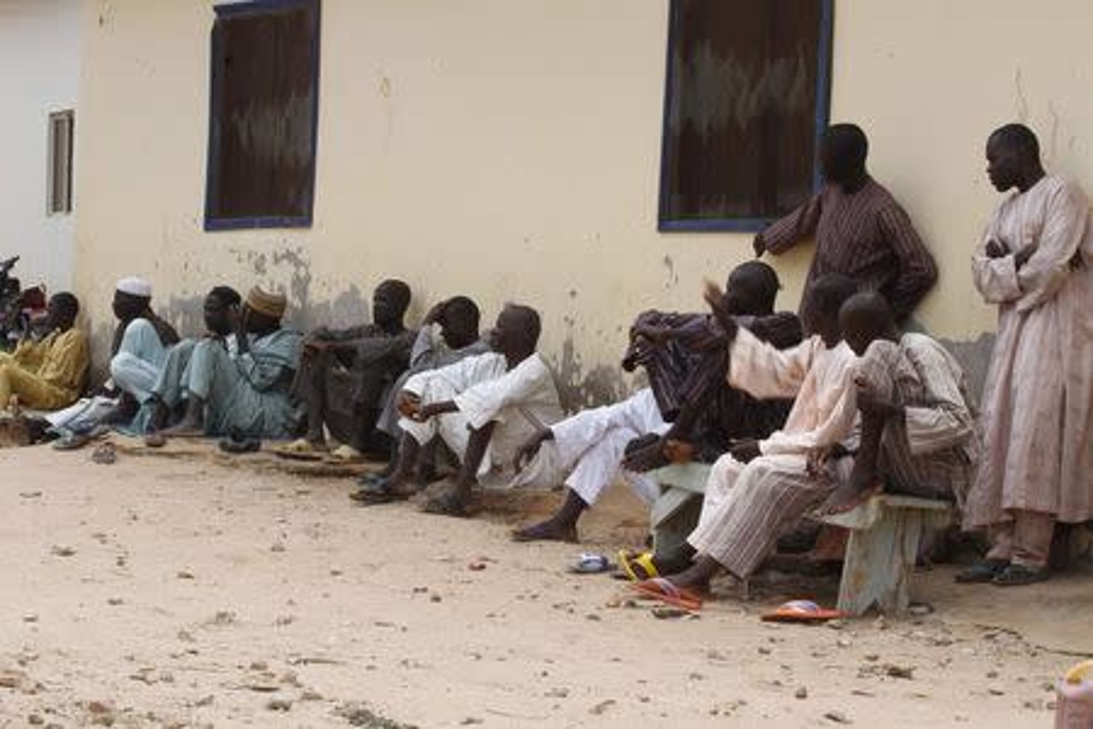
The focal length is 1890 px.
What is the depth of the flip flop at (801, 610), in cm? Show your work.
Edges: (763, 613), (842, 616)
True size across the view ≈ 26.8 cm
Apparent size = √((842 − 763)² + (616 − 613)²) = 79 px
Distance from the camera = focal length × true size ÷ apparent size = 1890 × 26.8 ÷ 79 = 641.2 cm
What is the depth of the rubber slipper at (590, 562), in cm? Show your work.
Edges: (568, 564), (612, 564)
True size across the view ≈ 16.9 cm
Apparent size = 612 − 568 = 44 px
Distance from the camera = focal length × true size ÷ apparent size = 1890 × 16.9 ÷ 44 = 725.9 cm
